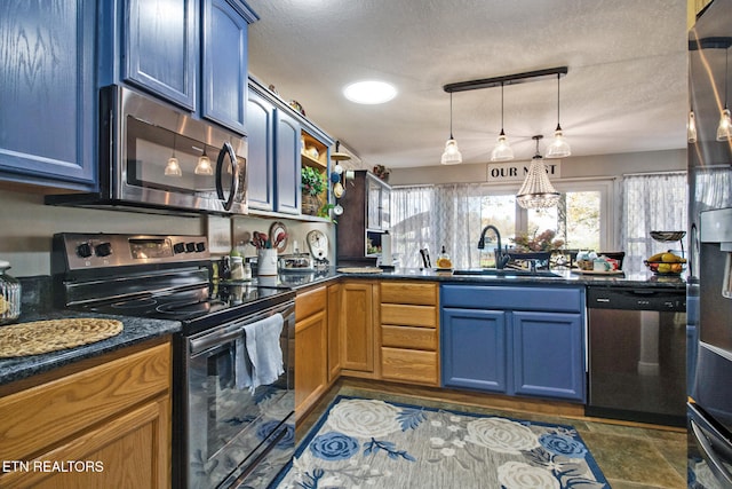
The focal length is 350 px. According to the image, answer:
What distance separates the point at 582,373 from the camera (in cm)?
216

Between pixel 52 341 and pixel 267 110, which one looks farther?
pixel 267 110

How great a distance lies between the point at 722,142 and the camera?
887mm

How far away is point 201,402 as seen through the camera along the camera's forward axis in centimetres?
113

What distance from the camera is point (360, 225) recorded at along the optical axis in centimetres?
381

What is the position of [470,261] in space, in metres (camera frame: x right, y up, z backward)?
(1.63, -0.27, -5.38)

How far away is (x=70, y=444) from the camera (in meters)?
0.77

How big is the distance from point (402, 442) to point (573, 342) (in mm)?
1234

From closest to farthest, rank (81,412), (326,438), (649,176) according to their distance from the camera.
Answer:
(81,412), (326,438), (649,176)

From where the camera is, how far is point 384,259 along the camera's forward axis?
339 centimetres

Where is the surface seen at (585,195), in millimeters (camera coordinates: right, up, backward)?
(3213, 722, -5082)

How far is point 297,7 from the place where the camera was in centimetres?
176

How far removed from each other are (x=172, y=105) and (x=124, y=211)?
0.53 m

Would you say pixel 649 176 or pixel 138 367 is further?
pixel 649 176

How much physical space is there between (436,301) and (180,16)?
6.90ft

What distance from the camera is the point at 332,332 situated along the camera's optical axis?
249cm

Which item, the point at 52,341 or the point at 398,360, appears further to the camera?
the point at 398,360

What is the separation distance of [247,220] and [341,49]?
4.21 ft

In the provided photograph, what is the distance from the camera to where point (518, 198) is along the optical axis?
383cm

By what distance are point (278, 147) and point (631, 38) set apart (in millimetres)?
2256

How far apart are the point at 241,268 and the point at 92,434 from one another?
1.34 meters

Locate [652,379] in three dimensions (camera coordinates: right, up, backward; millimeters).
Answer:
(1691, -797, -2045)

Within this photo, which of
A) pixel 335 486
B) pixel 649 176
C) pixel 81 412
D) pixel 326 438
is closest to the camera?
pixel 81 412
